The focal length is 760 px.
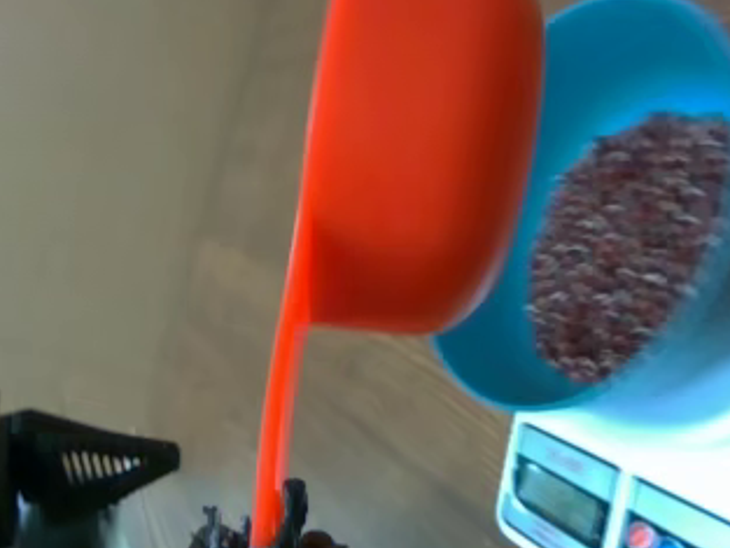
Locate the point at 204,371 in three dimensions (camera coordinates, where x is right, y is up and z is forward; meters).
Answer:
(-0.191, -0.116, 0.878)

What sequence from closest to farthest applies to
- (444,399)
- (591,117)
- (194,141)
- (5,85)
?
(591,117) < (444,399) < (5,85) < (194,141)

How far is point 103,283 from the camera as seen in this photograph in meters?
0.99

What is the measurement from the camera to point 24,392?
0.95 m

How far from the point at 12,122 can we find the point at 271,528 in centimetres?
92.2

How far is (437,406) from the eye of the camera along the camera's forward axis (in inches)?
19.61

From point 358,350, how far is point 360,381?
0.03 metres

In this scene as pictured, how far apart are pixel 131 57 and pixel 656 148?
0.76 metres

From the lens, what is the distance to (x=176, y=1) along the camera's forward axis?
3.093 feet

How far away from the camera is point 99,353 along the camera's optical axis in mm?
1005

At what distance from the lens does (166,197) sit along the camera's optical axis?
3.301ft

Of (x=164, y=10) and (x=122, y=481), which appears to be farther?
(x=164, y=10)

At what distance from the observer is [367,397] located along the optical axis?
57.2cm

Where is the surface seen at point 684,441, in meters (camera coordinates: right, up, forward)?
(0.125, -0.066, 0.310)

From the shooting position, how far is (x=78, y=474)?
13.76 inches

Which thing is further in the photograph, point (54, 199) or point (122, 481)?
point (54, 199)

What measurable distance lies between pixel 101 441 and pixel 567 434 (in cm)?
22.4

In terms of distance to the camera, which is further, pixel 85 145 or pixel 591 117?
pixel 85 145

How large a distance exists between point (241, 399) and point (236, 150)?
1.195ft

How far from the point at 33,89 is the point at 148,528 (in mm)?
555

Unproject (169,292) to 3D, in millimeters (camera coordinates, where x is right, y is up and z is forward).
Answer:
(-276, -26, 1041)

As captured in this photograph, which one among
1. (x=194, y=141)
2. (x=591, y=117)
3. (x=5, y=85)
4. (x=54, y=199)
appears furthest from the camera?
(x=194, y=141)

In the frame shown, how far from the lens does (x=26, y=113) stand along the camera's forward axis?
88.3 centimetres
